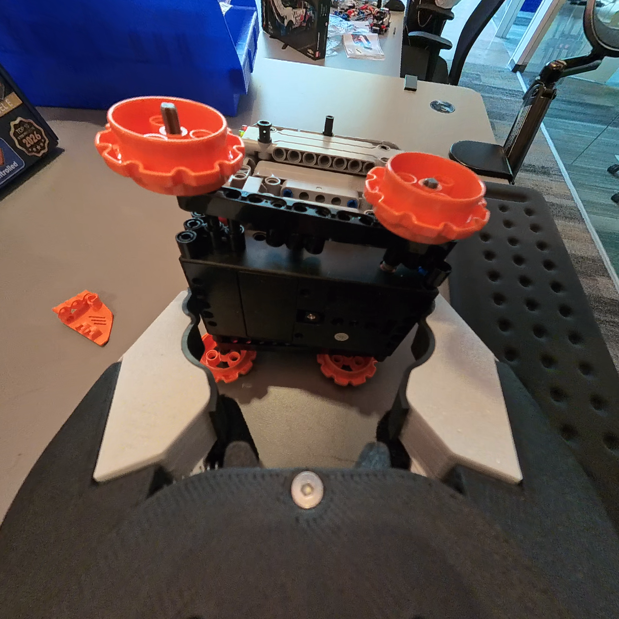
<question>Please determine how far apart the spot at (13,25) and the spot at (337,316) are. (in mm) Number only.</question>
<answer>426</answer>
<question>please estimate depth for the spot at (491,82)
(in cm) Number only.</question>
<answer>274.8</answer>
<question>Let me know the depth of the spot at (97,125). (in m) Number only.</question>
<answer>0.304</answer>
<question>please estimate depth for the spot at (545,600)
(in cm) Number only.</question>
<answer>3.8</answer>
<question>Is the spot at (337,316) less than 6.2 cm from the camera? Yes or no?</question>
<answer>no</answer>
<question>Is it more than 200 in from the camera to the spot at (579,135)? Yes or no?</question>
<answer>no</answer>
